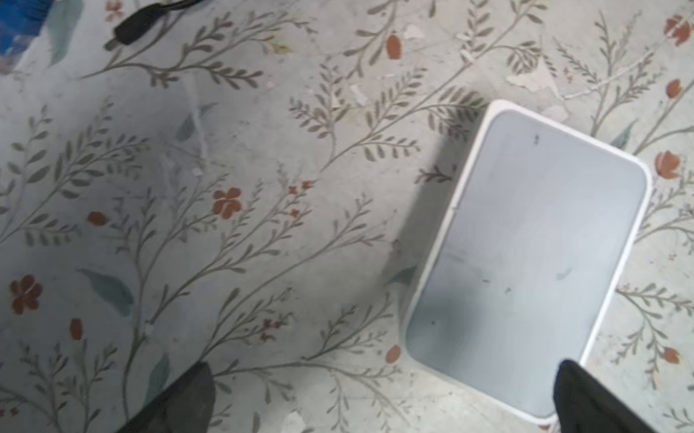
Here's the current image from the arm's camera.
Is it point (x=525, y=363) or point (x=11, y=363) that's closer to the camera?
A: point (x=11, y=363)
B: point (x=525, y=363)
B
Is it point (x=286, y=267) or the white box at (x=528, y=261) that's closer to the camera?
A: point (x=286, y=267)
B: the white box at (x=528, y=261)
B
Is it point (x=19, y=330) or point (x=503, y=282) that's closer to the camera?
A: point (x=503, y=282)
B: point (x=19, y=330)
A
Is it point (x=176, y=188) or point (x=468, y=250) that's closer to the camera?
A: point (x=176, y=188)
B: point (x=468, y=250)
B
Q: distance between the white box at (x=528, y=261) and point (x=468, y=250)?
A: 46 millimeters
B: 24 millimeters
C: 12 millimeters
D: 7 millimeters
B
